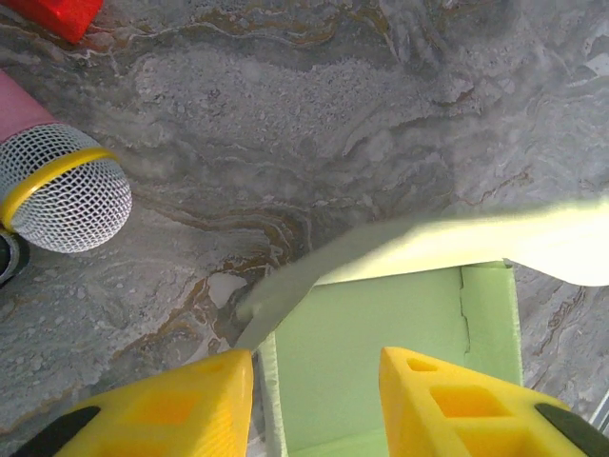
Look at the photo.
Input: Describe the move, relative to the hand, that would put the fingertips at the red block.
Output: 11.5 cm to the left, 8.6 cm up and 12.6 cm forward, relative to the hand.
